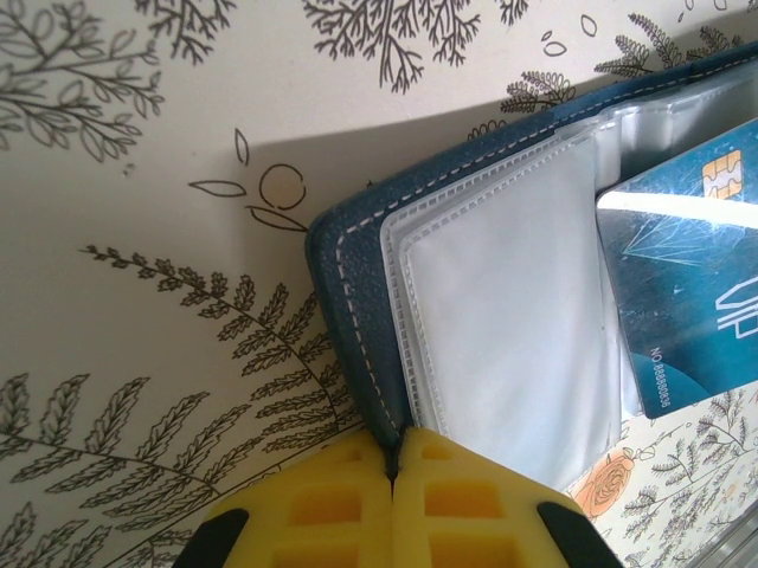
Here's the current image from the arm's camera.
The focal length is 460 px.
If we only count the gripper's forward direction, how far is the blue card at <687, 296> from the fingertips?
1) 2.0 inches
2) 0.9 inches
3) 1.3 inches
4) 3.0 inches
3)
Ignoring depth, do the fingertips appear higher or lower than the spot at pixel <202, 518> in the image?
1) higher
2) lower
1)
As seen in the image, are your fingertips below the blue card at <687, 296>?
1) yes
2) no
1)
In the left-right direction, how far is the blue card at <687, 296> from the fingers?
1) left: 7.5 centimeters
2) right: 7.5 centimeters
2)
